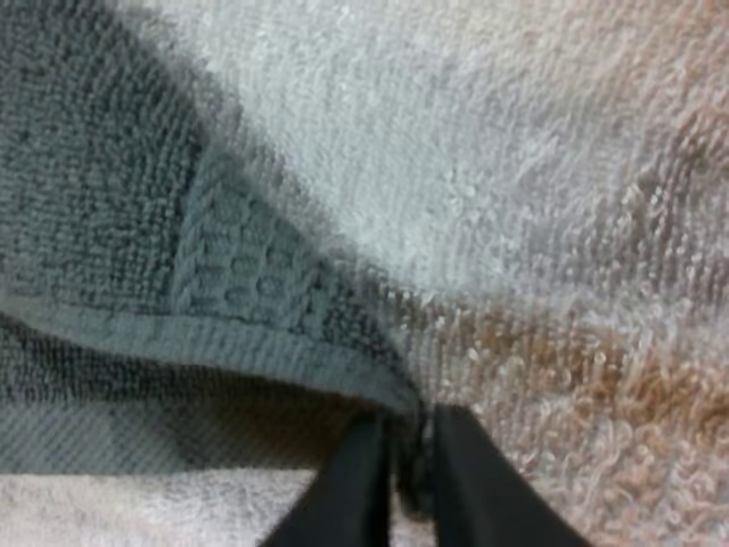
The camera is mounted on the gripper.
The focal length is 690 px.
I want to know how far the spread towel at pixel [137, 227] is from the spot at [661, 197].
The distance of the spread towel at pixel [137, 227] from the spot at [661, 197] is about 9.9 centimetres.

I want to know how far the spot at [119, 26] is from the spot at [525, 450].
The distance of the spot at [119, 26] from the spot at [525, 450] is about 11.8 centimetres.

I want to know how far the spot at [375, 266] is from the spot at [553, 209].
The distance of the spot at [375, 266] from the spot at [553, 209] is about 3.6 centimetres.

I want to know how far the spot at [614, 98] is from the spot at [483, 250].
The distance of the spot at [614, 98] from the spot at [483, 250] is about 3.5 centimetres.

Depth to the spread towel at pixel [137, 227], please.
The spread towel at pixel [137, 227] sits 13.8 centimetres from the camera.

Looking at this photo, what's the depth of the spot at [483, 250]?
The camera is separated from the spot at [483, 250] by 13.4 centimetres.

